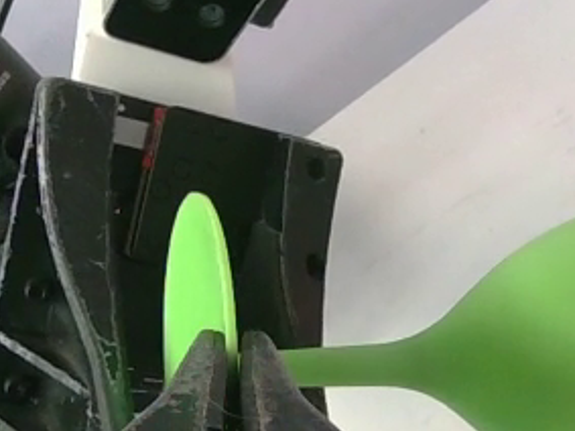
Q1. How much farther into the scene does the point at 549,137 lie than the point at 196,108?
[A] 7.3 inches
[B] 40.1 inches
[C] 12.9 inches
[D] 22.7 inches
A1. C

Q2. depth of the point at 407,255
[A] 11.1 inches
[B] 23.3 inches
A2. B

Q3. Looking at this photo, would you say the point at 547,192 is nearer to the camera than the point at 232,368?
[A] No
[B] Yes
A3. A

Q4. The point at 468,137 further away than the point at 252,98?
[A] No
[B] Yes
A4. A

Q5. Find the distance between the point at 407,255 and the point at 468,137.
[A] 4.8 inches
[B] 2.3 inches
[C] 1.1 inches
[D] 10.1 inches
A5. A

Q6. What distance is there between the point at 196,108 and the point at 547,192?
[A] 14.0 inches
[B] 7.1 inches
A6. A

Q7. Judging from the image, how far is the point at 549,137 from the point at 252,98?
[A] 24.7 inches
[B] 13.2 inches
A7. B

